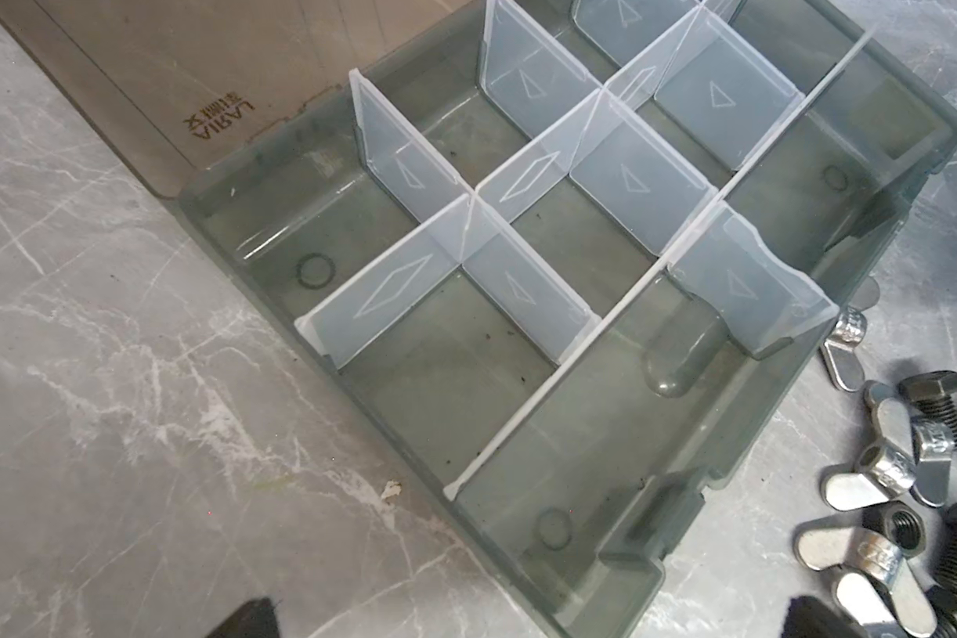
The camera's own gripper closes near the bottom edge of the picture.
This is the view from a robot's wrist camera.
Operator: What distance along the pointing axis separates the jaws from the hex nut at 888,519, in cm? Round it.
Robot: 11 cm
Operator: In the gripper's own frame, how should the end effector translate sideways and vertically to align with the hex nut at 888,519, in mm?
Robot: right by 157 mm; down by 83 mm
